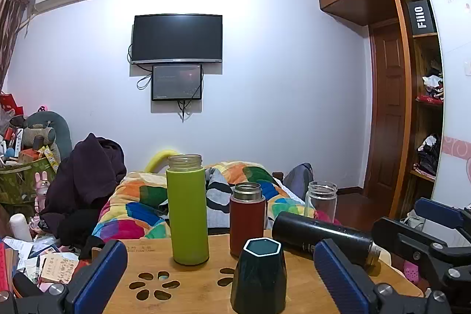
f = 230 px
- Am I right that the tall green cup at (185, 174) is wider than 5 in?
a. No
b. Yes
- a. No
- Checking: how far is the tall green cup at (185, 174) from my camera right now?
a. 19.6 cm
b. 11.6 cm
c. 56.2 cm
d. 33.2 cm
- d. 33.2 cm
